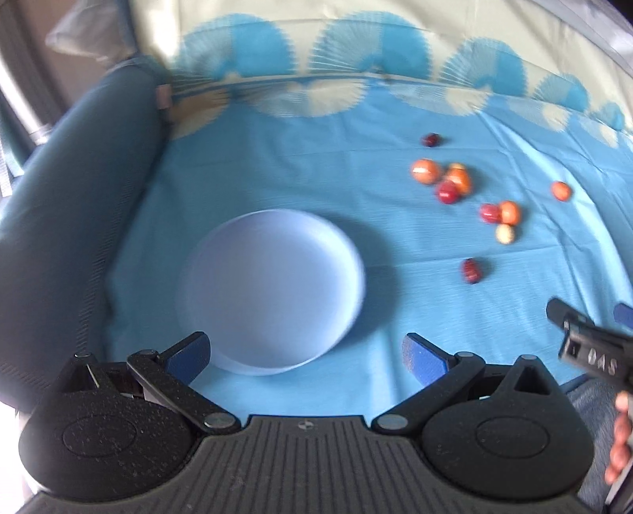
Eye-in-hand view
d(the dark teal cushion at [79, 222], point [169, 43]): 17 in
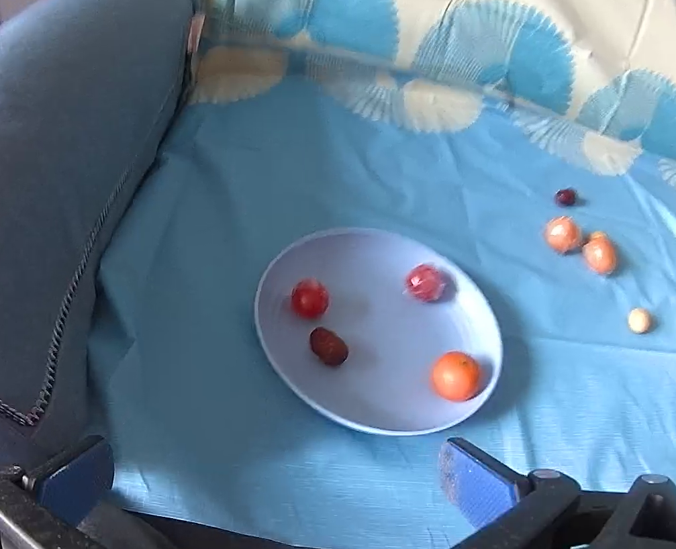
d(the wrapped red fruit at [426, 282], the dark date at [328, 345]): 4 in
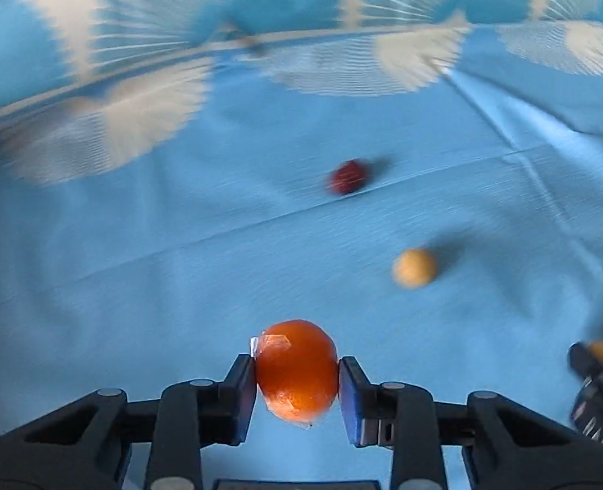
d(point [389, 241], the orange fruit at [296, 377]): 7 in
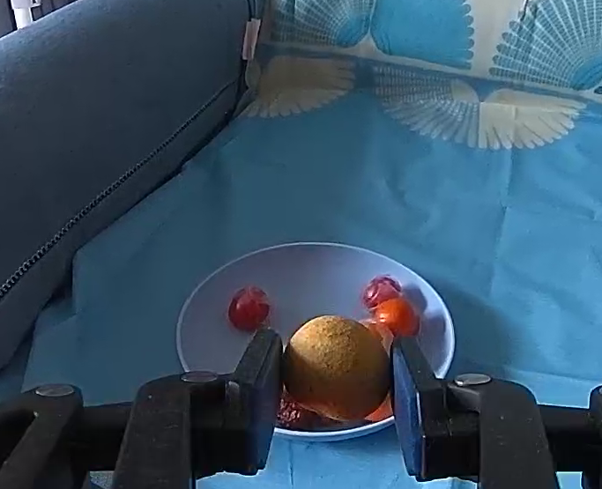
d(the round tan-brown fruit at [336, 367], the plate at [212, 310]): 15 in
